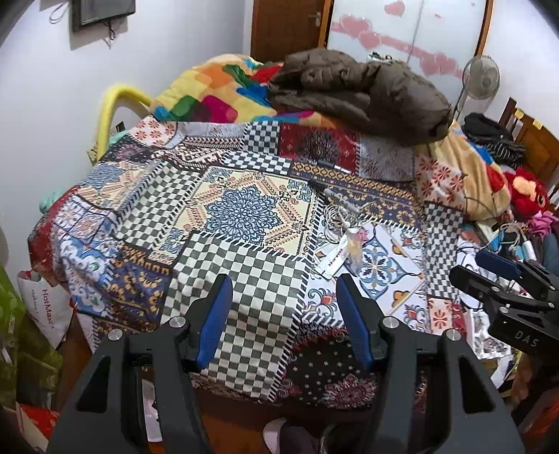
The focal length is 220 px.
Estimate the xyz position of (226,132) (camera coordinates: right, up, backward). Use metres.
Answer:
(-0.151, 0.268, -0.589)

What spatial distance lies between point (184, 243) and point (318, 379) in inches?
11.63

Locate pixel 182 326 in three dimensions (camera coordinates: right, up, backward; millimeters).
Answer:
(-37, -38, -73)

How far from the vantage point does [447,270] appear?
40.5 centimetres

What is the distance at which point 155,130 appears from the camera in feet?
2.02

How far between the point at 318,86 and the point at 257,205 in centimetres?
38.6

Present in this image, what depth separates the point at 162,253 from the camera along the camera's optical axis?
1.043ft

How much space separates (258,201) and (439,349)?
1.201 ft

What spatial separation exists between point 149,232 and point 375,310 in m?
0.37

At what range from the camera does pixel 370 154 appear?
49.6 centimetres

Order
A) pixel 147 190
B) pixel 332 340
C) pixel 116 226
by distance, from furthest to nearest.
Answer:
pixel 147 190 → pixel 116 226 → pixel 332 340

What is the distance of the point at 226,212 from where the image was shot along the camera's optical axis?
0.37 m

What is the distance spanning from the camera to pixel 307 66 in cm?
56.1

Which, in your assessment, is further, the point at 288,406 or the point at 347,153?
the point at 347,153

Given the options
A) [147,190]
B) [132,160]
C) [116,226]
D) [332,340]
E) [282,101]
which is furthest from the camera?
[282,101]

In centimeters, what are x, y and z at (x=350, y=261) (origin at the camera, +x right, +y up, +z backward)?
(10.8, -5.4, -33.0)

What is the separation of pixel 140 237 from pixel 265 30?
2819 millimetres

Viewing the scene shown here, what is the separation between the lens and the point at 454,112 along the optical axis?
135.3 centimetres

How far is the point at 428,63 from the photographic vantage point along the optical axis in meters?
1.30

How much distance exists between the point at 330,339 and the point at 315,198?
0.25 m

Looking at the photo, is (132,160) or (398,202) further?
(132,160)

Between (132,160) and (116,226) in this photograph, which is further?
(132,160)

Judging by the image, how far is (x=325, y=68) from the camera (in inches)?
19.09
